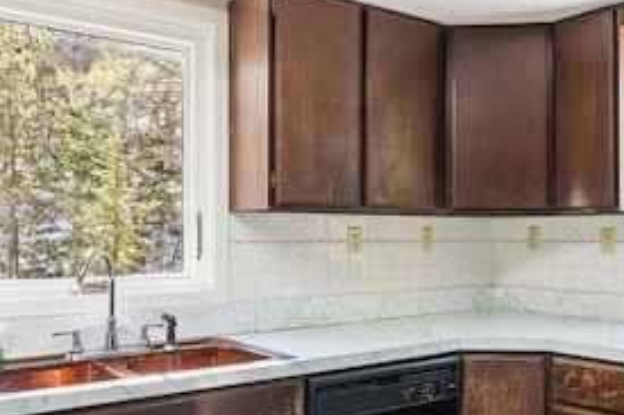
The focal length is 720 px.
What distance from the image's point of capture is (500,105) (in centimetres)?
303

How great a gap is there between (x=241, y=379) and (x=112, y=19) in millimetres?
1399

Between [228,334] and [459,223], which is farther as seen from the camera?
[459,223]

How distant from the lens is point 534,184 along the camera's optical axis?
2960 millimetres

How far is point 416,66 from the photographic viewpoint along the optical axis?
9.87 ft

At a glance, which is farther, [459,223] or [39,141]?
[459,223]

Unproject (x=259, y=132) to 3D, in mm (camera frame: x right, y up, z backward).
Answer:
(-177, 267, -2700)

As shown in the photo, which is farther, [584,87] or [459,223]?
[459,223]

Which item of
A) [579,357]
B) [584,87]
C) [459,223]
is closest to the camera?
[579,357]

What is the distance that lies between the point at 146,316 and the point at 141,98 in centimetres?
80

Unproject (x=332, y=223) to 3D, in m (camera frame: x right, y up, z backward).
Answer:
(0.10, -0.07, -3.10)

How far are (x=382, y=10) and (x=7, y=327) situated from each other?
178cm

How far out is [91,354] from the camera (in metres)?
2.42

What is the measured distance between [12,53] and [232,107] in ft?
2.47

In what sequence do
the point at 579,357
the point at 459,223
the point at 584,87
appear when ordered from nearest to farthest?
the point at 579,357 → the point at 584,87 → the point at 459,223

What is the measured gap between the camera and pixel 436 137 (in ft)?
10.0

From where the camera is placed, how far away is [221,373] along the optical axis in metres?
2.07

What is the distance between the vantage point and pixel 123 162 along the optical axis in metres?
2.73

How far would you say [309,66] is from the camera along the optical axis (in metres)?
2.73

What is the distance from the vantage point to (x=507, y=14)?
2.95m

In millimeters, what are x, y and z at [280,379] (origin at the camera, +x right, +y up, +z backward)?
(-88, -518, -2164)

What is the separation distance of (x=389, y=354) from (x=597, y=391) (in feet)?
2.40

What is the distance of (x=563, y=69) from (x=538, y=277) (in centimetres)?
99
